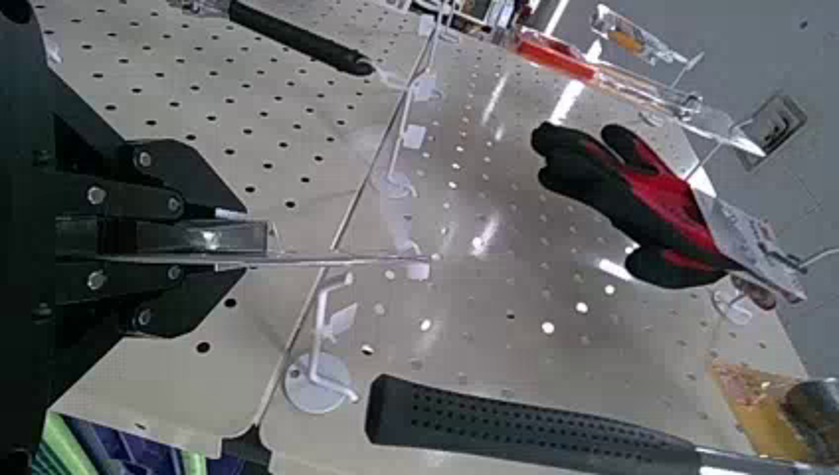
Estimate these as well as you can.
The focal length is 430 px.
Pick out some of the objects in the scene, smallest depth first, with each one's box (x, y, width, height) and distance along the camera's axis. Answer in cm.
black handled tool: [366, 376, 469, 99]; 14.6 cm
white metal pegboard hook: [285, 273, 75, 141]; 21.7 cm
black handled tool: [168, 0, 206, 75]; 26.8 cm
white metal pegboard hook: [360, 59, 50, 32]; 28.1 cm
red and black glove: [532, 123, 208, 166]; 28.2 cm
white metal pegboard hook: [398, 239, 33, 42]; 29.2 cm
white metal pegboard hook: [374, 75, 47, 123]; 34.3 cm
white metal pegboard hook: [710, 291, 44, 36]; 37.6 cm

